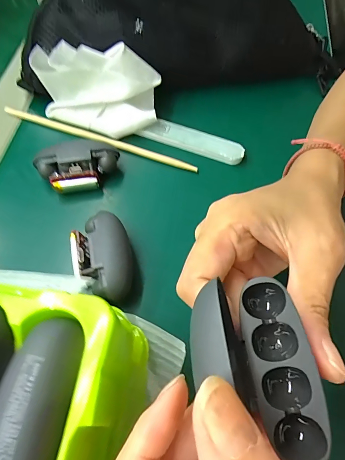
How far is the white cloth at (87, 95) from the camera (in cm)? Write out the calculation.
Endpoints: (36, 76), (161, 76)
Actual size ≈ 10.9 cm
Apparent size = 161 − 36 = 125 px
Focal length ≈ 310 px
Depth = focal length × actual size ÷ apparent size = 310 × 10.9 ÷ 125 = 27.0 cm
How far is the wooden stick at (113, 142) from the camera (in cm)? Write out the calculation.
Endpoints: (4, 109), (198, 170)
Actual size ≈ 18.3 cm
Apparent size = √((198 − 4)² + (170 − 109)²) = 203 px
Depth = focal length × actual size ÷ apparent size = 310 × 18.3 ÷ 203 = 27.9 cm
